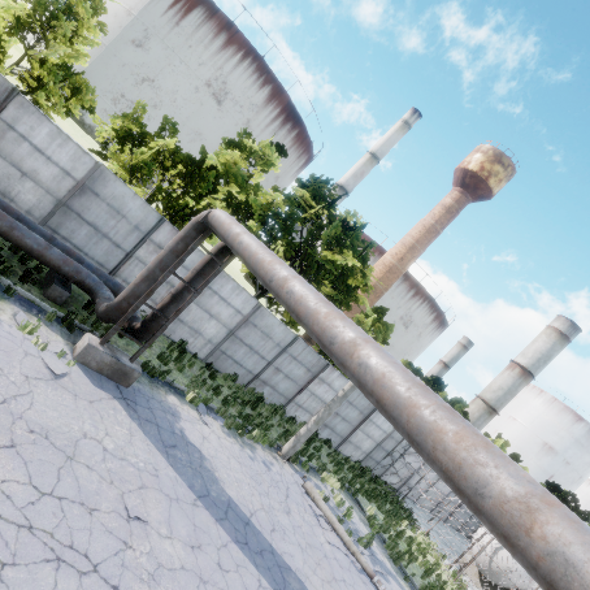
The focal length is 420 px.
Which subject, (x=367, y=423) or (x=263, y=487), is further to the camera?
(x=367, y=423)

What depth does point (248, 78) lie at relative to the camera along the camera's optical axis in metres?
71.9

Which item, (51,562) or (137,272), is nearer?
(51,562)

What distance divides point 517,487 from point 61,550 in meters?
6.18

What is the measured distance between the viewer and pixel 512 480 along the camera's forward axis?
361cm

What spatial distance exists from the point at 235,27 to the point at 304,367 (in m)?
69.1

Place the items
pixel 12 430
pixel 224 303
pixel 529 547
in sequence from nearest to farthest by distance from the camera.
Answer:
pixel 529 547
pixel 12 430
pixel 224 303

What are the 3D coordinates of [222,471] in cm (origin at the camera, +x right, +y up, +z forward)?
(-212, -507, 1201)

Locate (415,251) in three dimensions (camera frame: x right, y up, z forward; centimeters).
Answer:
(1869, 694, 6714)

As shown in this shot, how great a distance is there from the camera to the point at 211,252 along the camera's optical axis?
10.9 m

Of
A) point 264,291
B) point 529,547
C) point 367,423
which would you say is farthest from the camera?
point 367,423

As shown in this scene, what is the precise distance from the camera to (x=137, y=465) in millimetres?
8971

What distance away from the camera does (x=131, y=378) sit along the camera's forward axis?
1114 centimetres

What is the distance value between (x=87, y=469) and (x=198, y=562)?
2847 millimetres

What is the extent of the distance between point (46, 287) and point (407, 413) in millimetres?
11234

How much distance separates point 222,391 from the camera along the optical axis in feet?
53.9

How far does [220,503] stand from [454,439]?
8.33m

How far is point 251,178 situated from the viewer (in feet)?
81.2

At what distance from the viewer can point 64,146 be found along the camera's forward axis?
40.9 ft

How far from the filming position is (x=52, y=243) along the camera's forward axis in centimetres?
1185

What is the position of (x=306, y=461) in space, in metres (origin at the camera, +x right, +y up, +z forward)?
(0.40, -7.14, 18.11)

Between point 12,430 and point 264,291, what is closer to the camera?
point 12,430

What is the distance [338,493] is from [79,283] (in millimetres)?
14568
